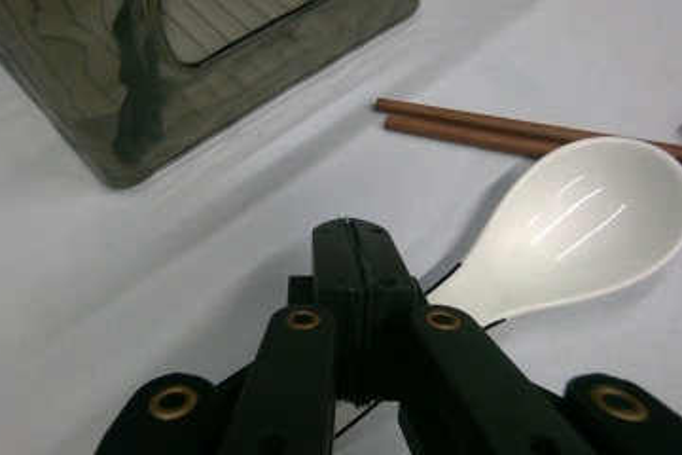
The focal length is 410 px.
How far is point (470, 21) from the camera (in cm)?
17.7
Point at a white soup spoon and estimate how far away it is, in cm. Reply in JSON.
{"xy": [584, 222], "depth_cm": 11.9}
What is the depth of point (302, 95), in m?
0.16
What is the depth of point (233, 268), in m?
0.13
